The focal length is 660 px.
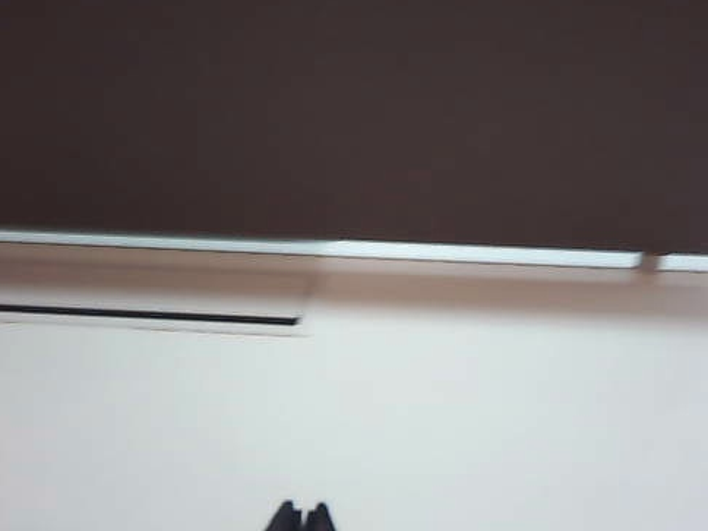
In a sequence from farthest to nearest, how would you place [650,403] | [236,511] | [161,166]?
[161,166]
[650,403]
[236,511]

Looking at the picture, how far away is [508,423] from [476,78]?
0.271 m

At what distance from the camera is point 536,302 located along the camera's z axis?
0.579m

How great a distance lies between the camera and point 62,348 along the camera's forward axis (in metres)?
0.500

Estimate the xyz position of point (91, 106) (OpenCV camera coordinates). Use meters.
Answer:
(-0.225, -0.137, 0.581)

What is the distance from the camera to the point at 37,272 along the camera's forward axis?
24.30 inches

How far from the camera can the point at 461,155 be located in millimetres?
563

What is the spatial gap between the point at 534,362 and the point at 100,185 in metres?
0.416

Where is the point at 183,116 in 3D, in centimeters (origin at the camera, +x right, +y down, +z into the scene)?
(-14.6, -12.8, 57.5)

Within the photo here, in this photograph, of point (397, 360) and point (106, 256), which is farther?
point (106, 256)

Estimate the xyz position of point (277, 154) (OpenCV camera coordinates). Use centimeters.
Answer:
(-6.7, -9.7, 58.3)

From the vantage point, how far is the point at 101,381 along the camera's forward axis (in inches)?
18.25

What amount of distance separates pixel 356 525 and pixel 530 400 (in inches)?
6.42

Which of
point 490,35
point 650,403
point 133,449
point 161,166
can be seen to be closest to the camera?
point 133,449

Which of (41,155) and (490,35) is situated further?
(41,155)

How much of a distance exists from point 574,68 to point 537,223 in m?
0.136

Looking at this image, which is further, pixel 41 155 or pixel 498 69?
pixel 41 155

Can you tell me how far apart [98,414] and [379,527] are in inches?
7.83

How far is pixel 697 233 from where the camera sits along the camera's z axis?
57.4 centimetres

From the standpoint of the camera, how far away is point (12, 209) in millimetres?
646

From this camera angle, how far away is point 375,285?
0.605 m

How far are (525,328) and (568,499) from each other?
190 millimetres

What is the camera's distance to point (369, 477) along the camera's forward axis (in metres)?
0.381
